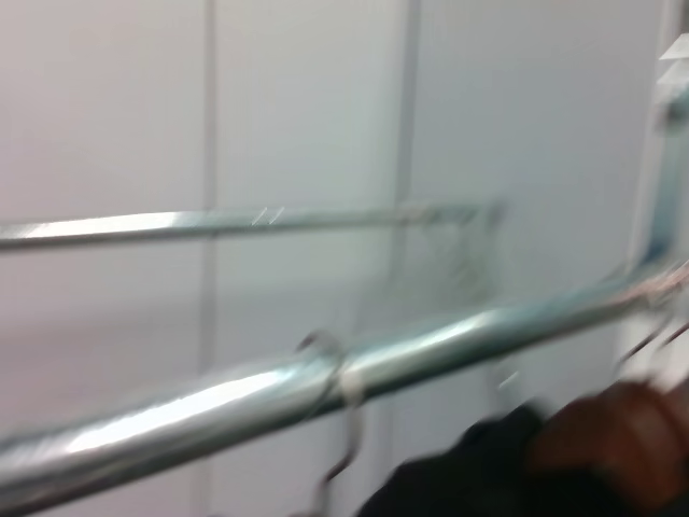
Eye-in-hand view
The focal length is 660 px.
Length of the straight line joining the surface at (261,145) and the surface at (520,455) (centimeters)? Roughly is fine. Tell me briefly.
The distance separating the surface at (261,145) and the surface at (520,455) is roughly 58 cm.
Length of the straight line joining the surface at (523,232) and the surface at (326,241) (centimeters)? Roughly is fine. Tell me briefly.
The distance separating the surface at (523,232) and the surface at (326,241) is roughly 31 cm.
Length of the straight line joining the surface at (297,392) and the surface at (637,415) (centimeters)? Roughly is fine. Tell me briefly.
The distance separating the surface at (297,392) and the surface at (637,415) is roughly 29 cm.
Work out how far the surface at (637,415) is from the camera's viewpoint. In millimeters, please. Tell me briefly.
Measured from the camera, the surface at (637,415) is 431 mm away.
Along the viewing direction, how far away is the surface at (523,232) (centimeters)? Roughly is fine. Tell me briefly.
The camera is separated from the surface at (523,232) by 102 cm.
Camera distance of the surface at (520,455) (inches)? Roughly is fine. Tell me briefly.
From where the picture was taken, the surface at (520,455) is about 20 in away.
